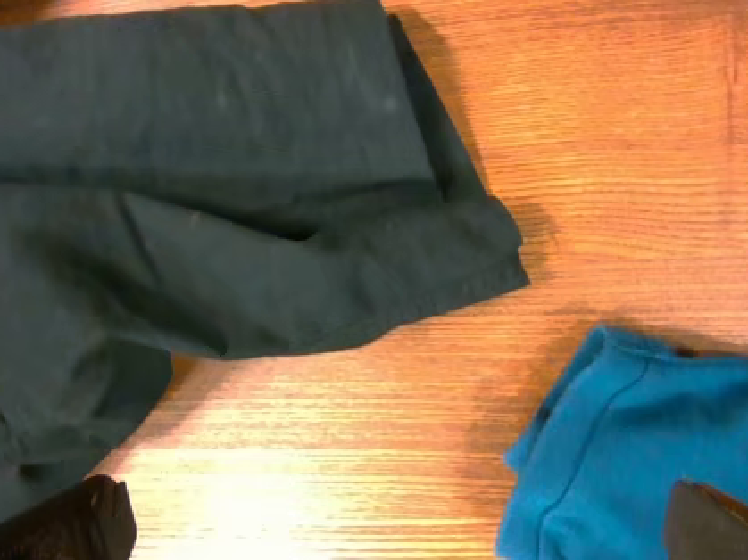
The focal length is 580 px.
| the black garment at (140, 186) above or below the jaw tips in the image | above |
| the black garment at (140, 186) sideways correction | 120 millimetres to the left |
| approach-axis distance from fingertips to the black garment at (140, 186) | 189 millimetres |
